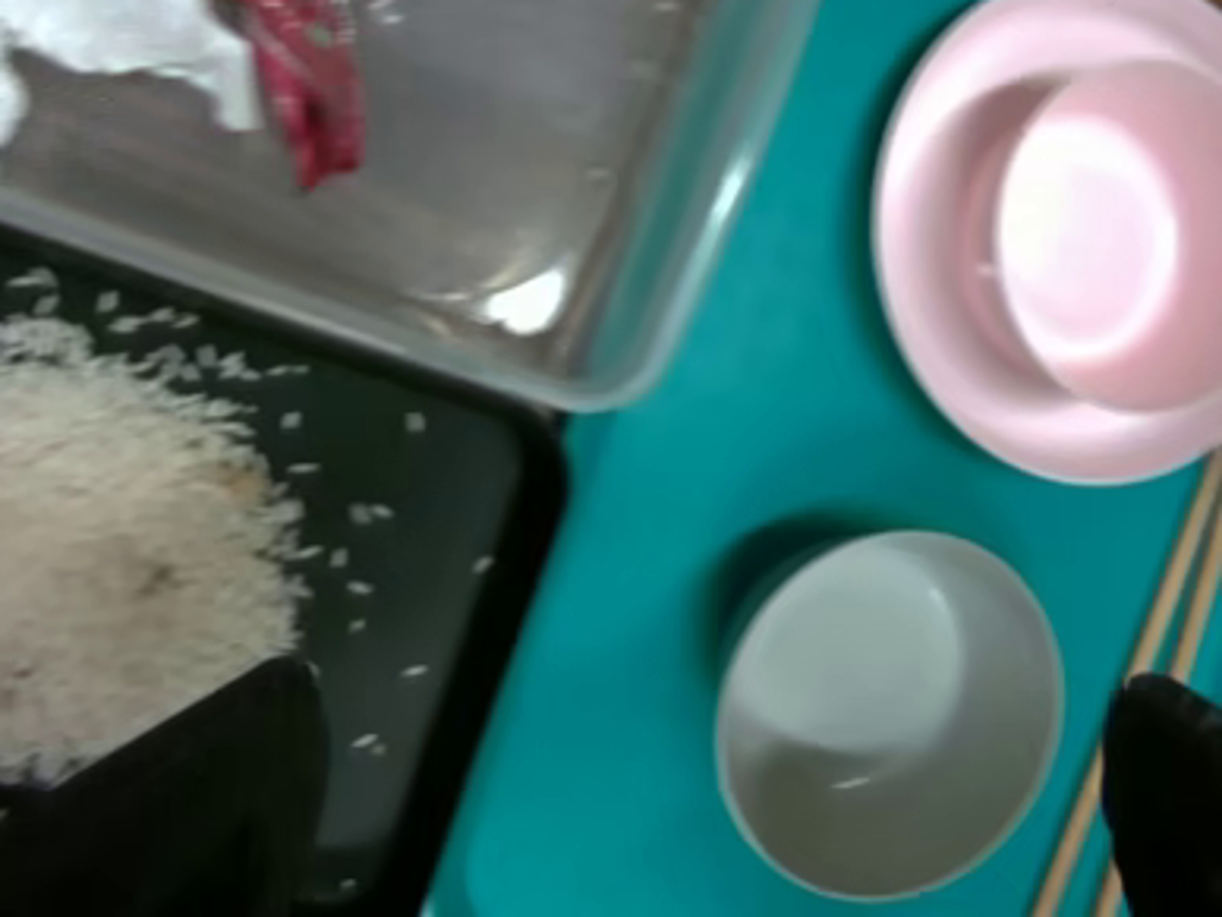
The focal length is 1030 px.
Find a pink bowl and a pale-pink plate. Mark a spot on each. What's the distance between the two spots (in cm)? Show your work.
Pink bowl: pixel (1147, 228), depth ≈ 38.9 cm
Pale-pink plate: pixel (1084, 20), depth ≈ 37.1 cm
Offset across the image ≈ 7.9 cm
Depth offset = 38.9 − 37.1 = 1.8 cm
Straight-line distance = √(offset across the image² + depth offset²) = √(7.9² + 1.8²) = 8.1 cm
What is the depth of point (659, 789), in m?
0.354
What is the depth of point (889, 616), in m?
0.367
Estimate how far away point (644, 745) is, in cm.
35.1
